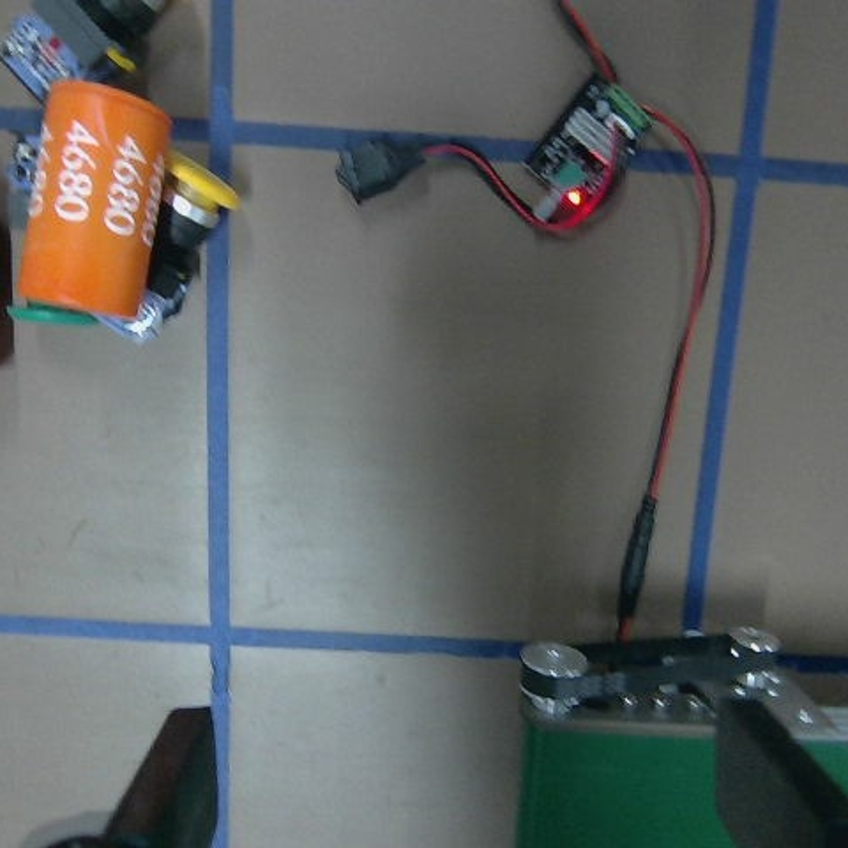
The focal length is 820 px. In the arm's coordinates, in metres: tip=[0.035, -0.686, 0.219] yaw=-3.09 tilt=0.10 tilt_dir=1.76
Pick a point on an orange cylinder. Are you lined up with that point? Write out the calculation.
Orange cylinder: at (98, 181)
Going straight down, the gripper lands at: (414, 446)
Gap right in the image ~ -0.125 m
Gap up in the image ~ 0.121 m
Image right, in the arm's axes = (cos(yaw), sin(yaw)) = (cos(-3.09), sin(-3.09)) = (-0.999, -0.052)
Image up, in the arm's axes = (-sin(yaw), cos(yaw)) = (0.052, -0.999)
Move = gap right * image right + gap up * image up = -0.125 * (-0.999, -0.052) + 0.121 * (0.052, -0.999) = (0.131, -0.114) m
Goal = tip + move = (0.035, -0.686) + (0.131, -0.114) = (0.166, -0.800) m
Distance to move = sqrt(0.131**2 + (-0.114)**2) = 0.174 m
Lined up (within 0.02 m)? 0.174 >= 0.02, so no
